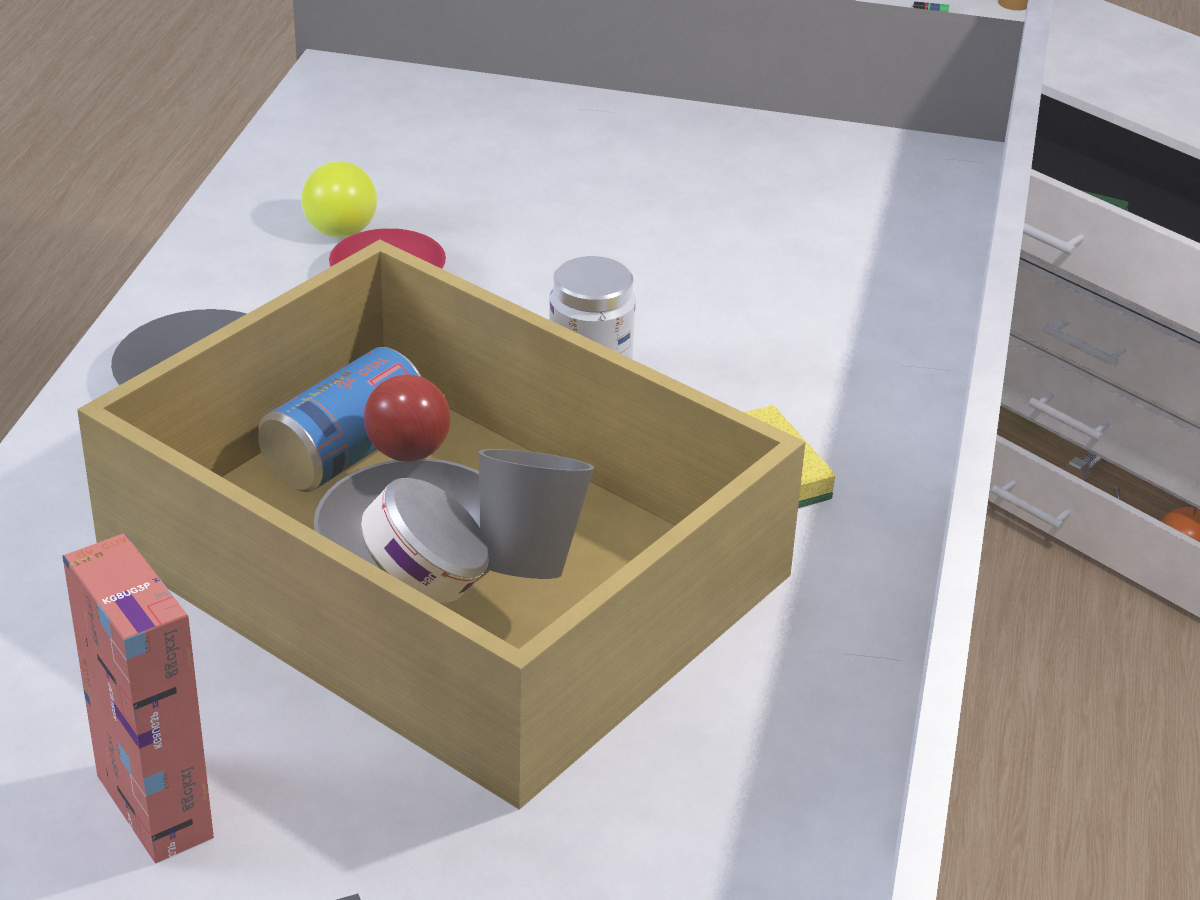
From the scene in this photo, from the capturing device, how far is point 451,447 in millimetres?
1612

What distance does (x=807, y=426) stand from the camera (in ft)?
5.425

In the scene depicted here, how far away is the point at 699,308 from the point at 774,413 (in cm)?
19.3

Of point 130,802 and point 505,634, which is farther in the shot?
point 505,634

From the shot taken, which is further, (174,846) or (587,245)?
(587,245)

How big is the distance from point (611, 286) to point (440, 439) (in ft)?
0.676

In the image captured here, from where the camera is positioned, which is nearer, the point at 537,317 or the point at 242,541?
the point at 242,541

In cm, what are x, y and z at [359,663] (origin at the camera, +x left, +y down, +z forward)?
(15.6, 13.8, 135.7)

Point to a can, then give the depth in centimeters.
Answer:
(425, 539), 134.5 centimeters

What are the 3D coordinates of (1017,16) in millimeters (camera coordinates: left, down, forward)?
(-520, -540, 2613)

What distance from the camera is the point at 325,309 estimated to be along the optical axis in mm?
1591

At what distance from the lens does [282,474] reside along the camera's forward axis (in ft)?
5.112

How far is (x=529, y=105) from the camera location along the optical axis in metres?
2.070

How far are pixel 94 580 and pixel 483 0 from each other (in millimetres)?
1034

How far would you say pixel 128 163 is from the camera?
11.105ft

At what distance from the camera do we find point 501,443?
1.618m

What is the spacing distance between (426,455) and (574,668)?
27.1cm

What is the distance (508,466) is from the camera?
1.377 m
